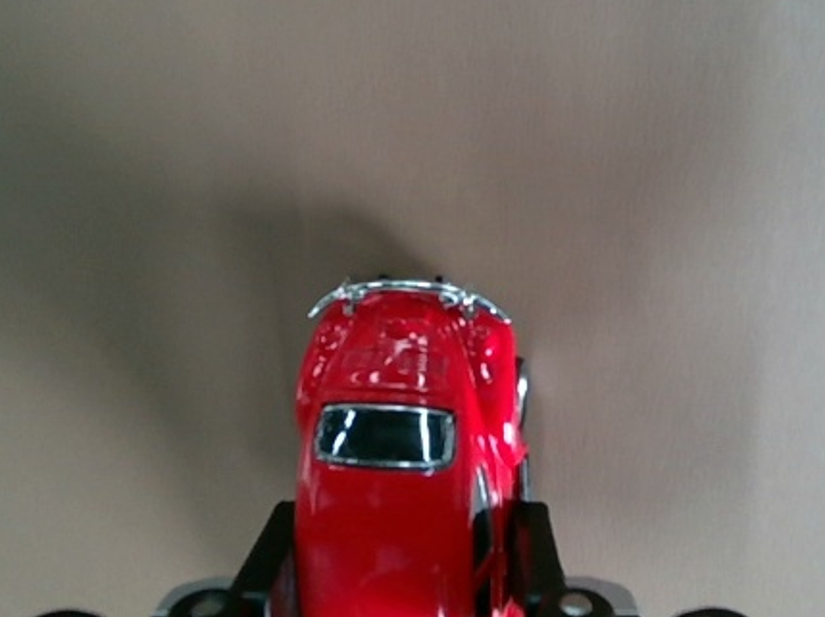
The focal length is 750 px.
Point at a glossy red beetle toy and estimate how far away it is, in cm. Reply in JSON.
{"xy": [414, 377], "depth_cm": 13.5}
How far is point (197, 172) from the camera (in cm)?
15.7
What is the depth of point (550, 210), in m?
0.143
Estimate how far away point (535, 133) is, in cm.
14.0
